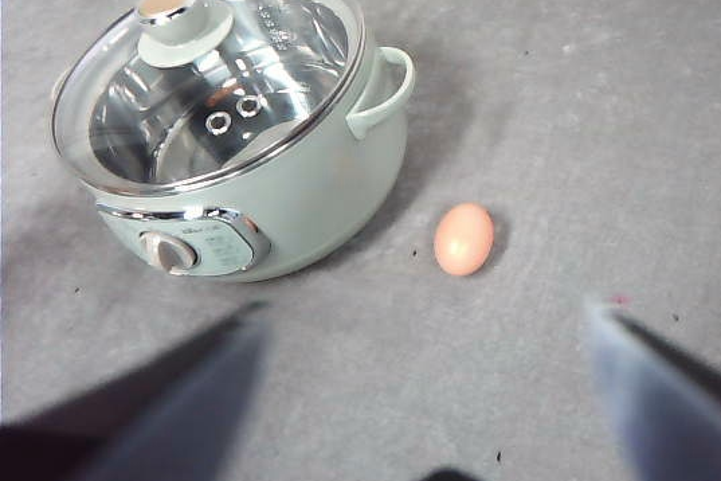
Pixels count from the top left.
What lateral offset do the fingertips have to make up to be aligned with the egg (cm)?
Right: 1.7 cm
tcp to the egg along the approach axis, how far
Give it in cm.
29.1 cm
